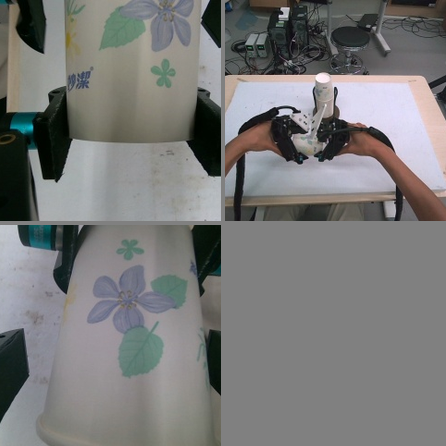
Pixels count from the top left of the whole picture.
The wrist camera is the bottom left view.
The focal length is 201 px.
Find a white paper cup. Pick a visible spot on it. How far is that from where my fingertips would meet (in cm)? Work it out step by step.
Where the fingertips would meet: at (113, 348), depth ~ 11.4 cm
White paper cup: at (132, 354), depth ~ 5.4 cm
Ahead = object depth - fingertip depth = 5.4 - 11.4 = -6.0 cm
Right of the fingertips ~ 0.0 cm
Down from the fingertips ~ -0.2 cm
Distance = sqrt(ahead**2 + right**2 + down**2) = sqrt((-6.0)**2 + 0.0**2 + (-0.2)**2) = 6.0 cm
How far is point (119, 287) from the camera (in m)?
0.060
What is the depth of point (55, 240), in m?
0.083
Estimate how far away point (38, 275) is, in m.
0.231
